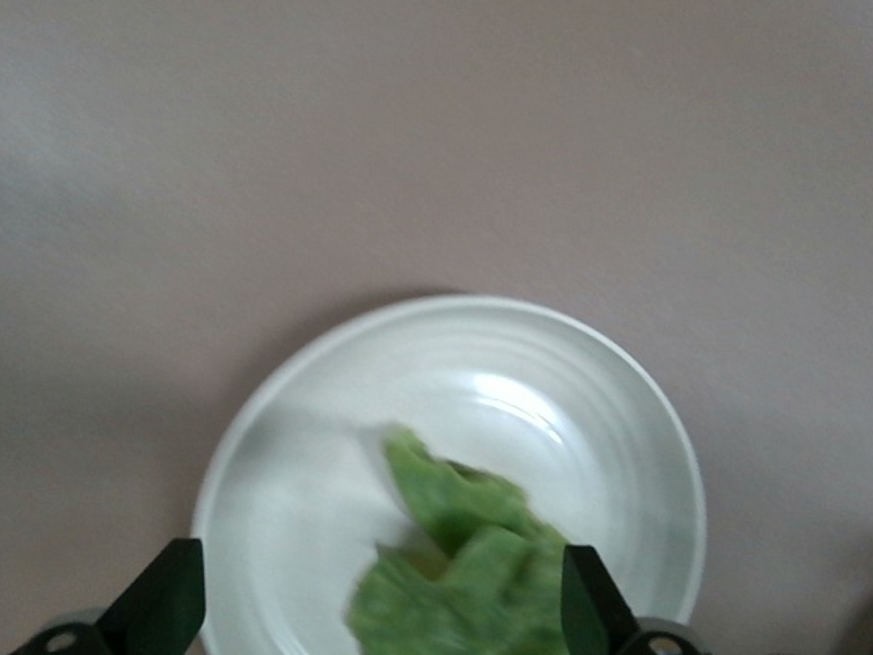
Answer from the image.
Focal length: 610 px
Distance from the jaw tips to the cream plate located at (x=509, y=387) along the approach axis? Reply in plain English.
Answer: That'd be 0.079 m.
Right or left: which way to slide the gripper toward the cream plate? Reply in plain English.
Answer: Easy: right.
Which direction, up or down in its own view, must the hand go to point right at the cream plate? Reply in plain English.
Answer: Up in the wrist-cam view.
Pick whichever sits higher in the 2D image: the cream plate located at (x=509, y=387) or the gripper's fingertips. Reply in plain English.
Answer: The cream plate located at (x=509, y=387) is higher in the 2D image.
